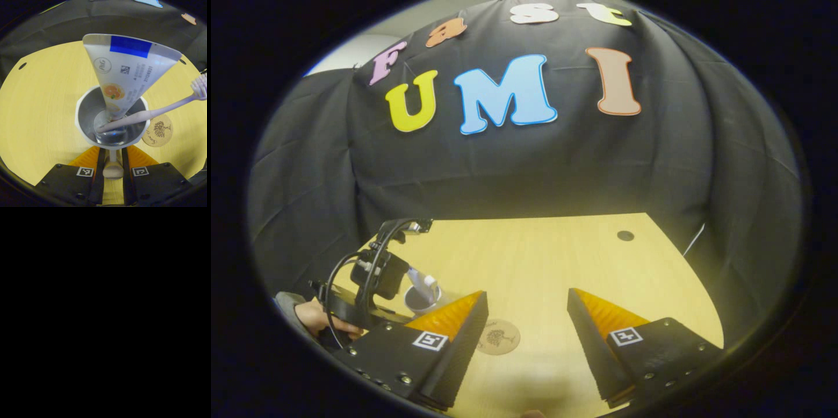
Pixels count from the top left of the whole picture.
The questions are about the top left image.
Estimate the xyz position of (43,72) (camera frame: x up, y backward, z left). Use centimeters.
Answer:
(13.8, -28.4, 24.0)

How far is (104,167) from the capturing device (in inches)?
3.15

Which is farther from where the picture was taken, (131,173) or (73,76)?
(73,76)

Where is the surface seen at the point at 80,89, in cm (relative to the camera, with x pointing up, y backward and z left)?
(4.2, -24.3, 6.3)

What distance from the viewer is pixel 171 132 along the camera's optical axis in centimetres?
18.7

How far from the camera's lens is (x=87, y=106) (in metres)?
0.111

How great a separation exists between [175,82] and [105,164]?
0.368 m

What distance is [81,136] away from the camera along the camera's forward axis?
0.193 meters

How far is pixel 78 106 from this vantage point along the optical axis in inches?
3.71

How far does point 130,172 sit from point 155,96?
0.237 metres

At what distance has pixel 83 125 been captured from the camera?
0.103 metres

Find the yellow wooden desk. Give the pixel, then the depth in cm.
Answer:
(44, 109), 21.9 cm

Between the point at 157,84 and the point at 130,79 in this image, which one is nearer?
the point at 130,79

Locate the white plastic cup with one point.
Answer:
[90, 135]

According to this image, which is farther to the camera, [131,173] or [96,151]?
[96,151]

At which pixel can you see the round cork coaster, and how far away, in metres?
[159, 132], 0.187 metres

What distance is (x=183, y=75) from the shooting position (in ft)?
0.946

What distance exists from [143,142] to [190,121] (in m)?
0.198

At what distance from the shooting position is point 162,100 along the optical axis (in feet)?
0.756

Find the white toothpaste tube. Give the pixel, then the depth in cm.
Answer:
(127, 71), 4.7 cm

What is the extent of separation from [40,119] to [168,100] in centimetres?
37.7
